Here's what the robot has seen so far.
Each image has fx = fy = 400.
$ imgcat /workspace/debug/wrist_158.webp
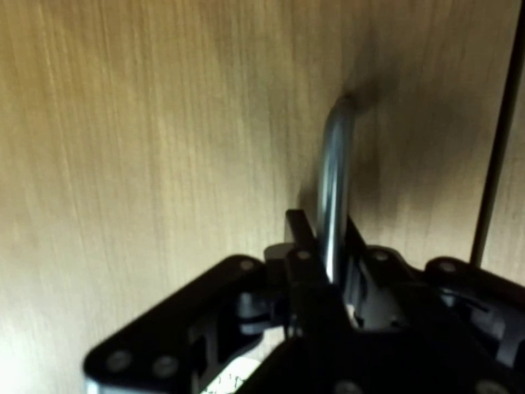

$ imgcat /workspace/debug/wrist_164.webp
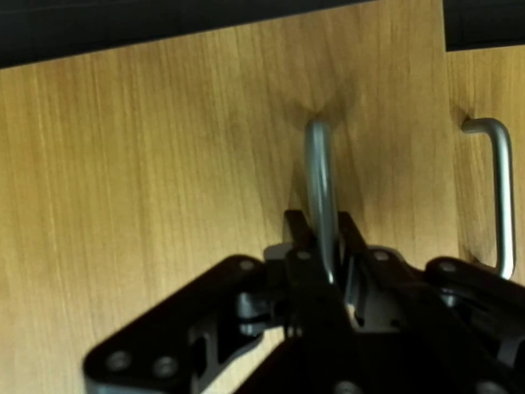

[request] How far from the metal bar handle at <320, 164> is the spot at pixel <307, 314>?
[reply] Roughly 7.6 centimetres
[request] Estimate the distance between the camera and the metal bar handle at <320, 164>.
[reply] Roughly 15.7 centimetres
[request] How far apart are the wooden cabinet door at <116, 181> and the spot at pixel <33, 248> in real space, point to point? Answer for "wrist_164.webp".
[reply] Roughly 6.3 centimetres
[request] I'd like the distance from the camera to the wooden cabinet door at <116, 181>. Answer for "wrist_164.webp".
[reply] Roughly 20.0 centimetres
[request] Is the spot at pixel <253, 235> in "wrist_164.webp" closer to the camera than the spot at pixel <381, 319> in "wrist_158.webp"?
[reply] No
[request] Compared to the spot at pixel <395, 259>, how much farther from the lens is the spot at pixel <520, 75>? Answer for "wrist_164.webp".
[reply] Roughly 14.7 centimetres
